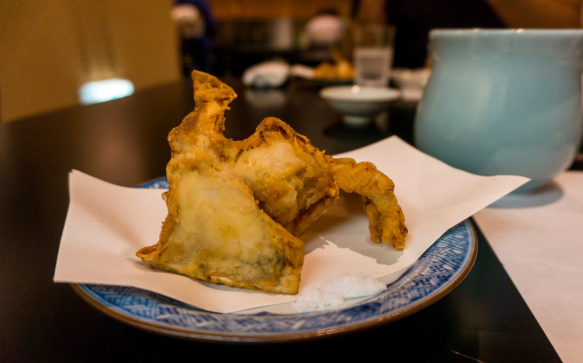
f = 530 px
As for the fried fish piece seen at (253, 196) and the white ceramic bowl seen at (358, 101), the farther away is the white ceramic bowl.
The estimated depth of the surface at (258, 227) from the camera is 0.22 meters.
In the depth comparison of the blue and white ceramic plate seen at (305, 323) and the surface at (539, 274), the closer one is the blue and white ceramic plate seen at (305, 323).
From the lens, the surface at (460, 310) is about 0.22 meters away.
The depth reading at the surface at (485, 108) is 0.33 meters.
